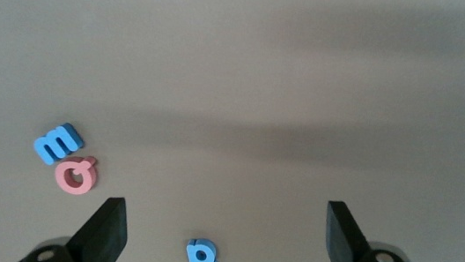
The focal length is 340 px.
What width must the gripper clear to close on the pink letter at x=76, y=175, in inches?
1.4 inches
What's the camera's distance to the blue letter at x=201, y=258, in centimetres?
30.2 centimetres
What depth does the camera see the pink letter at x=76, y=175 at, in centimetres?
28.5 centimetres
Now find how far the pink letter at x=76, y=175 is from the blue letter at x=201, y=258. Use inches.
5.1 inches
